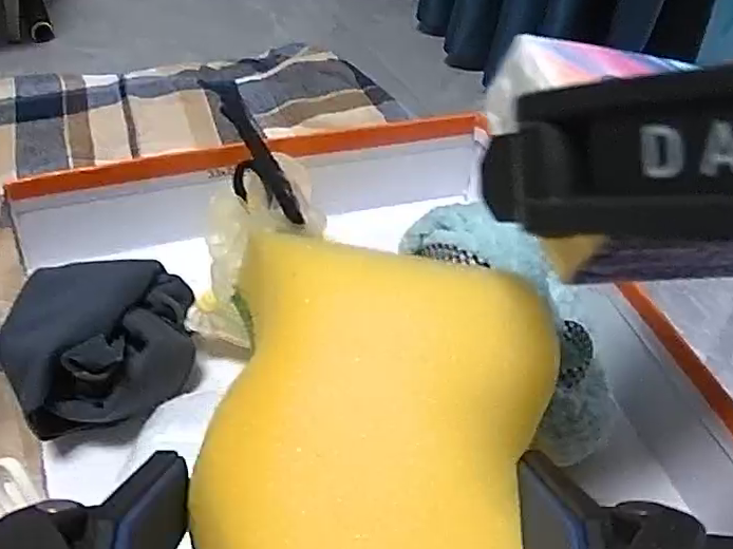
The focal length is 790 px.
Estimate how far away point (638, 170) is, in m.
0.084
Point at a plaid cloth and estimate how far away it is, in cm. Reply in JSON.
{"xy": [8, 124], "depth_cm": 41.3}
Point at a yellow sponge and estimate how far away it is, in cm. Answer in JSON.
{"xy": [354, 476], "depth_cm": 12.8}
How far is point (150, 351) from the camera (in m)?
0.268
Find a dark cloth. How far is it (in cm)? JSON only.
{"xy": [96, 348], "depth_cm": 25.4}
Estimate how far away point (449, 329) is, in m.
0.153
